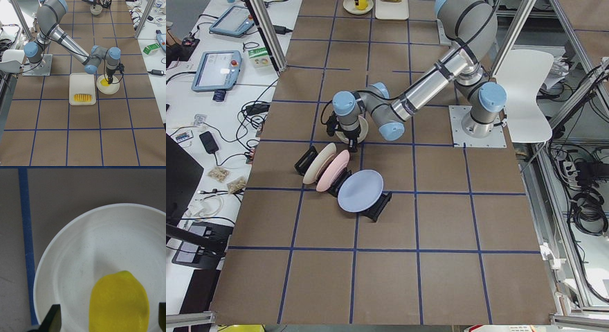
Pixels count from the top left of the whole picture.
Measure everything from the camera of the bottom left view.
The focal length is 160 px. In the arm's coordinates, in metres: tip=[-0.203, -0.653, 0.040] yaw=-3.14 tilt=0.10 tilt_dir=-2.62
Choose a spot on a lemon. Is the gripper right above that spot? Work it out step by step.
Lemon: pixel (120, 301)
Where the gripper would land: (106, 300)
Gap right in the picture ≈ 0.015 m
Gap up in the picture ≈ -0.001 m
Picture right, in the arm's axes = (cos(yaw), sin(yaw)) = (cos(-3.14), sin(-3.14)) = (-1.000, -0.002)
Picture up, in the arm's axes = (-sin(yaw), cos(yaw)) = (0.002, -1.000)
Move = gap right × picture right + gap up × picture up = 0.015 × (-1.000, -0.002) + (-0.001) × (0.002, -1.000) = (-0.015, 0.001) m
New position = tip + move = (-0.203, -0.653) + (-0.015, 0.001) = (-0.218, -0.652) m
Distance to move = √((-0.015)² + 0.001²) = 0.015 m
Lined up (within 0.02 m)? 0.015 < 0.02, so yes
